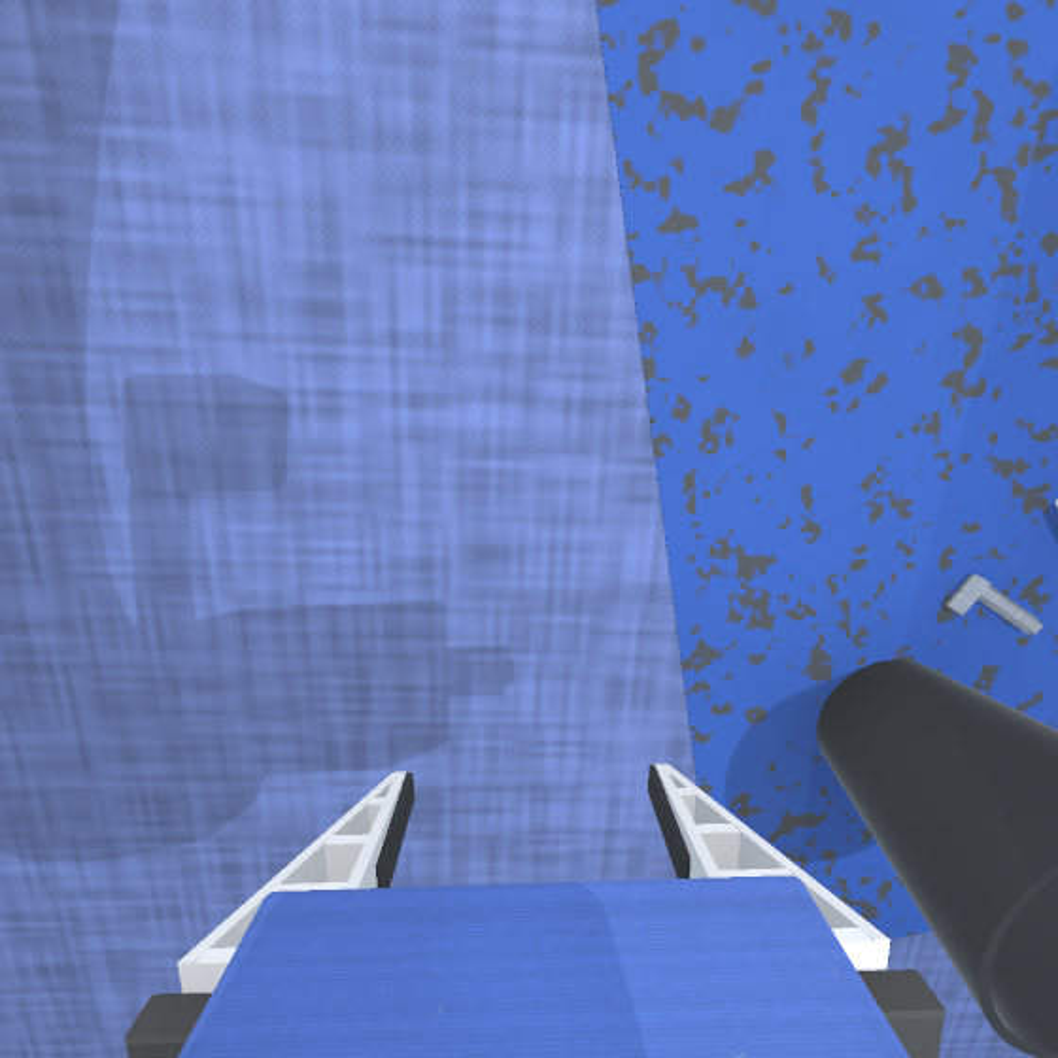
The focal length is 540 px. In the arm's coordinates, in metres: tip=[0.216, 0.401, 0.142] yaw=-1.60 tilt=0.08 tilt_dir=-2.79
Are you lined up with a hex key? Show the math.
Hex key: pixel (994, 601)
Spot straight below the gripper: (519, 609)
Error right in the image ≈ 0.185 m
Error up in the image ≈ -0.003 m
Image right, in the arm's axes = (cos(yaw), sin(yaw)) = (cos(-1.60), sin(-1.60)) = (-0.029, -1.000)
Image up, in the arm's axes = (-sin(yaw), cos(yaw)) = (1.000, -0.029)
Move = error right × image right + error up × image up = 0.185 × (-0.029, -1.000) + (-0.003) × (1.000, -0.029) = (-0.008, -0.185) m
New position = tip + move = (0.216, 0.401) + (-0.008, -0.185) = (0.208, 0.216) m
Distance to move = √((-0.008)² + (-0.185)²) = 0.185 m
Lined up (within 0.02 m)? 0.185 ≥ 0.02, so no
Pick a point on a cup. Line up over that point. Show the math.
Cup: pixel (962, 828)
Spot straight below the gripper: (519, 609)
Error right in the image ≈ 0.120 m
Error up in the image ≈ -0.039 m
Image right, in the arm's axes = (cos(yaw), sin(yaw)) = (cos(-1.60), sin(-1.60)) = (-0.029, -1.000)
Image up, in the arm's axes = (-sin(yaw), cos(yaw)) = (1.000, -0.029)
Move = error right × image right + error up × image up = 0.120 × (-0.029, -1.000) + (-0.039) × (1.000, -0.029) = (-0.042, -0.119) m
New position = tip + move = (0.216, 0.401) + (-0.042, -0.119) = (0.174, 0.282) m
Distance to move = √((-0.042)² + (-0.119)²) = 0.126 m
Already lined up (within 0.02 m)? 0.126 ≥ 0.02, so no
